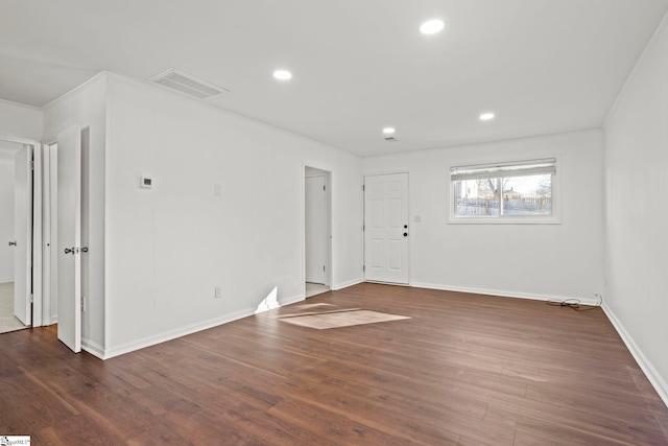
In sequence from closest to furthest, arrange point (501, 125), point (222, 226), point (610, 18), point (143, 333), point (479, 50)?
point (610, 18)
point (479, 50)
point (143, 333)
point (222, 226)
point (501, 125)

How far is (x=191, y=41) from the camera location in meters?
2.54

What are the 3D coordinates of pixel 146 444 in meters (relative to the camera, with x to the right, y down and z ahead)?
(-1.02, 1.21, 1.87)

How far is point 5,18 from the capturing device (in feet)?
7.39

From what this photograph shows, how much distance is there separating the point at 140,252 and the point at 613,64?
4579 millimetres

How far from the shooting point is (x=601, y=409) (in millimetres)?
2180

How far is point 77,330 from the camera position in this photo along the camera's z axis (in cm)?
317

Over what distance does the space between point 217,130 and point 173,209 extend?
1.10 m

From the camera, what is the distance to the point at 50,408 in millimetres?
2223

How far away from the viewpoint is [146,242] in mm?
3322

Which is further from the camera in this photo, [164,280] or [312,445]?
[164,280]

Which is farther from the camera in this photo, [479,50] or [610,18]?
[479,50]

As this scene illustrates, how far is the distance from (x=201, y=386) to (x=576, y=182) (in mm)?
5572

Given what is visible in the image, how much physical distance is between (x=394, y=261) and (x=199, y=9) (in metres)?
5.38

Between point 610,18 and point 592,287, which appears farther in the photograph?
point 592,287

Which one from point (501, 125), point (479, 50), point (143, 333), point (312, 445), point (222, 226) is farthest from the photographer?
point (501, 125)

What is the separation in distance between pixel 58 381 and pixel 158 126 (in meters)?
2.36

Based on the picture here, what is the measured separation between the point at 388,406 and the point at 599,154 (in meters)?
4.96

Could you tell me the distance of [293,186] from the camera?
5.18m

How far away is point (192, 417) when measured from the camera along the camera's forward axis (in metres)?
2.12

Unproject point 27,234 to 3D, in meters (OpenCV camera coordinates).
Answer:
(-3.64, 0.14, 4.05)

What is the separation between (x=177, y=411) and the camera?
86.4 inches

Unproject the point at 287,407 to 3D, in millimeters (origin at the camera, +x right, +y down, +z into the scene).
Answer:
(-303, 1204, 2223)
